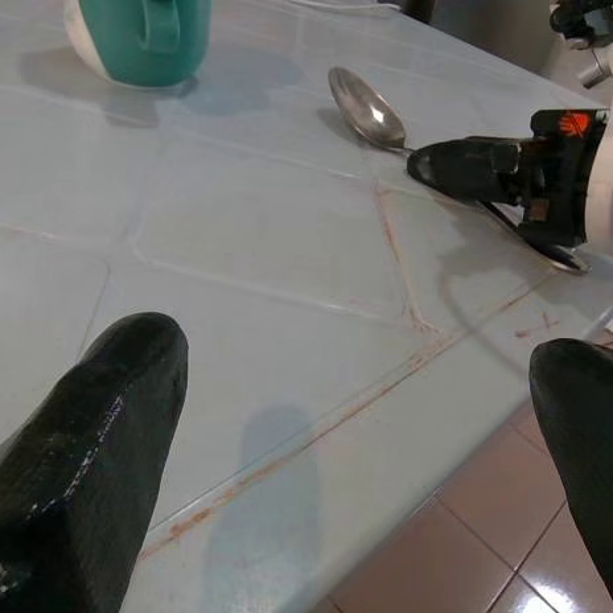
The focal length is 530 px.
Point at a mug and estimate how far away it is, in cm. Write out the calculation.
Pixel: (142, 36)
Edge pixels: (72, 44), (206, 44)
Apparent span = 206 - 72 = 134 px
Physical span ~ 7.1 cm
Distance from the camera = focal length * physical span / apparent span = 530 * 7.1 / 134 = 28.1 cm
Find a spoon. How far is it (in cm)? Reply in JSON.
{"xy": [366, 110], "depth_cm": 31.1}
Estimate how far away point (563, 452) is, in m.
0.088
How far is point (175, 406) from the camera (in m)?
0.095
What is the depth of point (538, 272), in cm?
25.4
